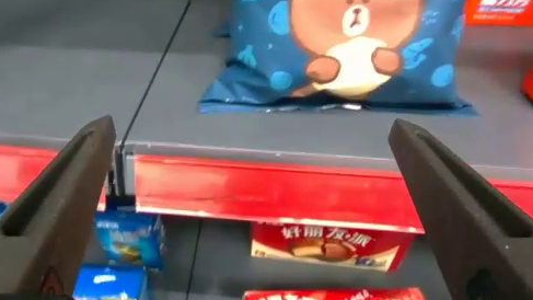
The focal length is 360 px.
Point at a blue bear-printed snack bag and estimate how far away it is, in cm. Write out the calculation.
Position in the image: (346, 21)
Edge pixels: (230, 27), (462, 27)
Size in the image = 462 − 230 = 232 px
Physical size ≈ 16.2 cm
Distance = focal length × physical size ÷ size in the image = 360 × 16.2 ÷ 232 = 25.1 cm
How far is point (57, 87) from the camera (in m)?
0.30
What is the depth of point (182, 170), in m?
0.24
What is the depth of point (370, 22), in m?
0.25
